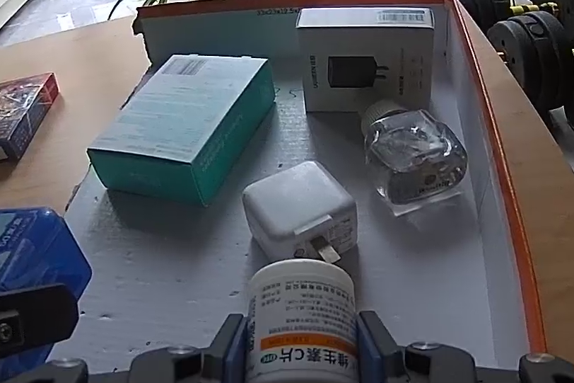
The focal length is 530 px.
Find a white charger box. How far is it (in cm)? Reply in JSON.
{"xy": [365, 64], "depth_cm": 28.7}
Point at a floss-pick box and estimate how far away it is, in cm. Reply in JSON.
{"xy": [5, 261], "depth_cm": 15.1}
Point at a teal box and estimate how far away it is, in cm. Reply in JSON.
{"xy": [181, 127], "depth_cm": 26.9}
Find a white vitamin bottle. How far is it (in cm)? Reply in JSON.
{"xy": [302, 339], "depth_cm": 12.4}
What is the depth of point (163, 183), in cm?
26.6
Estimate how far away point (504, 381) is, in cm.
8.3
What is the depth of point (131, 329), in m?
0.22
